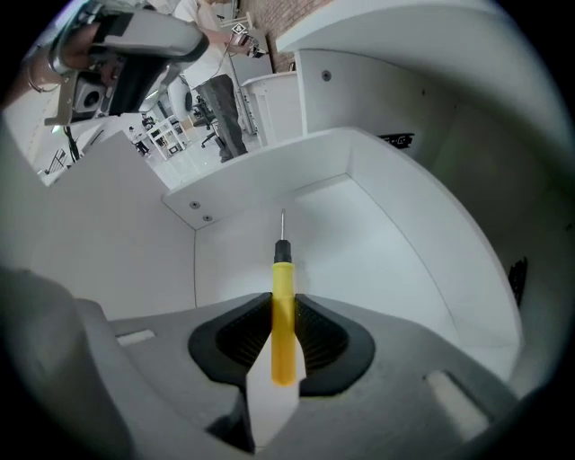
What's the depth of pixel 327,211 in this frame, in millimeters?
193
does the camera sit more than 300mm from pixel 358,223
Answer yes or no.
no
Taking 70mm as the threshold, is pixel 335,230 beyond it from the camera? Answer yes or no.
yes
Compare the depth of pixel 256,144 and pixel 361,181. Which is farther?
pixel 256,144
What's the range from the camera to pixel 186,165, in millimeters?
1807
